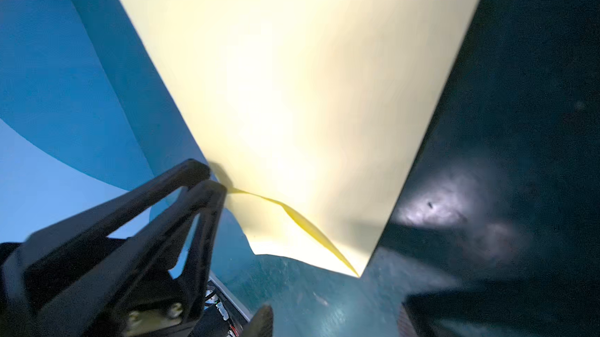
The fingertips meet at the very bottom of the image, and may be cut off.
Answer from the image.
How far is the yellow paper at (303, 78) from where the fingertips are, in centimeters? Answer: 8.4 cm
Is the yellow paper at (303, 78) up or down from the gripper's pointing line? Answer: up
